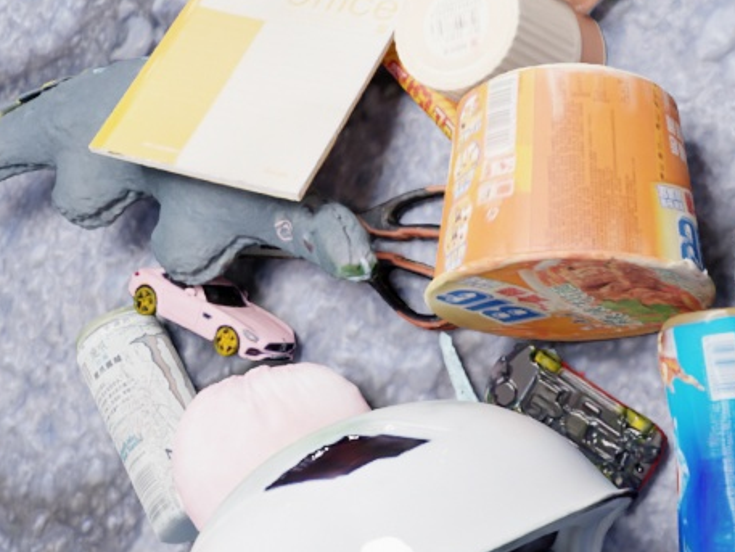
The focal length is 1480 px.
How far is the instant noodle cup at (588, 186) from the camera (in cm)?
78.2
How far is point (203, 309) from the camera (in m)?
0.908
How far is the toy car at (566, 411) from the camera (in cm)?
81.5
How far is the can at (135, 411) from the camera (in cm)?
92.7
